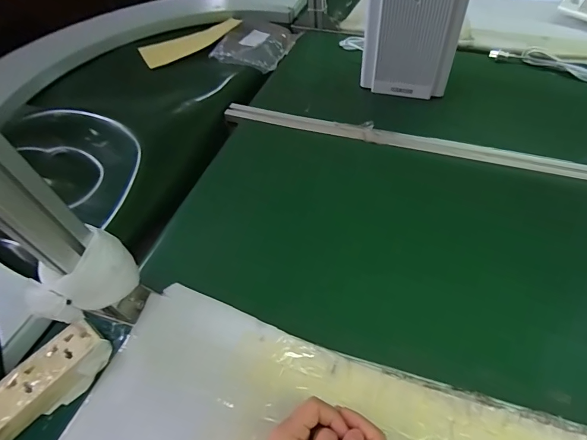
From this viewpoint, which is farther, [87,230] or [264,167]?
[264,167]

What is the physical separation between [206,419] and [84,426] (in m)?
0.13

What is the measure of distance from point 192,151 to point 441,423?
0.62 m

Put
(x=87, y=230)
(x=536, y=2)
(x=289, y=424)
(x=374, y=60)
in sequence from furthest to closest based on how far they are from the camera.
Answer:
(x=536, y=2) → (x=374, y=60) → (x=87, y=230) → (x=289, y=424)

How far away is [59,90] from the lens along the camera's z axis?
91.5cm

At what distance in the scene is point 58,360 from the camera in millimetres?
459

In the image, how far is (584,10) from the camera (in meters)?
0.90

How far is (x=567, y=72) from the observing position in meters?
0.77

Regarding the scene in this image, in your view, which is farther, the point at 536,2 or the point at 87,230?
the point at 536,2

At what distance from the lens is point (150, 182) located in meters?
0.68

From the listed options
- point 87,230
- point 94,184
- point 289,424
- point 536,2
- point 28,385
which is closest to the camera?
point 289,424

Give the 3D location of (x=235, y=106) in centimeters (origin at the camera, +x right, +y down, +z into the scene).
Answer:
(-12.3, -25.2, 78.4)

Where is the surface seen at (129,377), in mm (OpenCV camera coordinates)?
(-187, 181, 452)

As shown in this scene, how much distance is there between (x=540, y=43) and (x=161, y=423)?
3.767 ft

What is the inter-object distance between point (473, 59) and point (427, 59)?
0.848 ft

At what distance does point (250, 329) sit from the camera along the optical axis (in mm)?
469

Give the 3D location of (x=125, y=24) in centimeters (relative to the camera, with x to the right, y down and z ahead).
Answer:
(-48.2, -57.4, 105.4)

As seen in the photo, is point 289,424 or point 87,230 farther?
point 87,230

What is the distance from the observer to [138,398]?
441mm

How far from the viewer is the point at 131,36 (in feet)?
3.41

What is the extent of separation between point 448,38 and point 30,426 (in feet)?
2.86

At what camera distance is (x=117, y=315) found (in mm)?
478

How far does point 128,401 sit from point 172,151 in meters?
0.44
